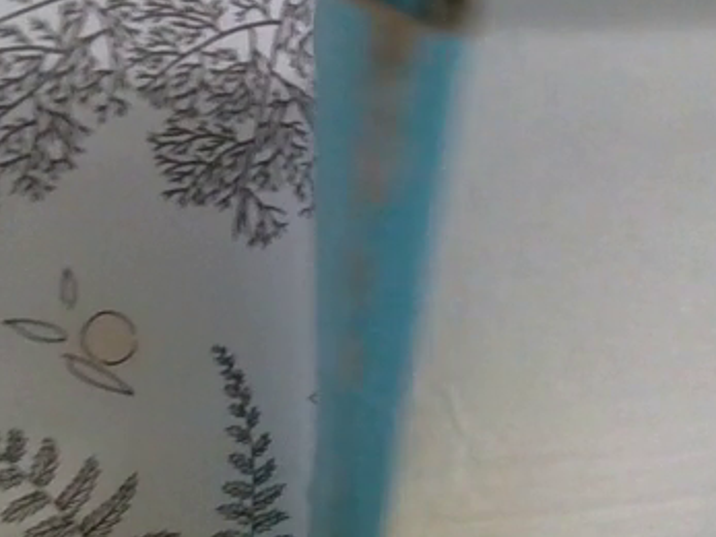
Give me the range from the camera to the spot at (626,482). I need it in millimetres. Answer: roughly 133 millimetres
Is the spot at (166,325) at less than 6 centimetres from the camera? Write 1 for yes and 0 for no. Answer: 0
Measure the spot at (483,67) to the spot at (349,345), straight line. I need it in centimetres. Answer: roughly 4.6 centimetres
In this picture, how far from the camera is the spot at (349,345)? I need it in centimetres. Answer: roughly 11.9 centimetres
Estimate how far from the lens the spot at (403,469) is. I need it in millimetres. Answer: roughly 121 millimetres
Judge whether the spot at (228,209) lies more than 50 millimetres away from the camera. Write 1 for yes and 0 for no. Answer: 1
